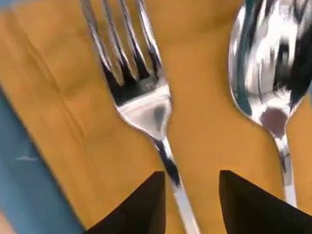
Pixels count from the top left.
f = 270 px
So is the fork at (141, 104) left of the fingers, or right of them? Left
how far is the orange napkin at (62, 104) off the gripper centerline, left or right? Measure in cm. Left 5.6cm
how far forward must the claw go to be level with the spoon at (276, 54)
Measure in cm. 2.5cm
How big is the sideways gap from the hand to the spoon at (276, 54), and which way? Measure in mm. Right 38mm
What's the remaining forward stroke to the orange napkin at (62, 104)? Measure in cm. 2.0cm
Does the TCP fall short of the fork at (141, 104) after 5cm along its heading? No
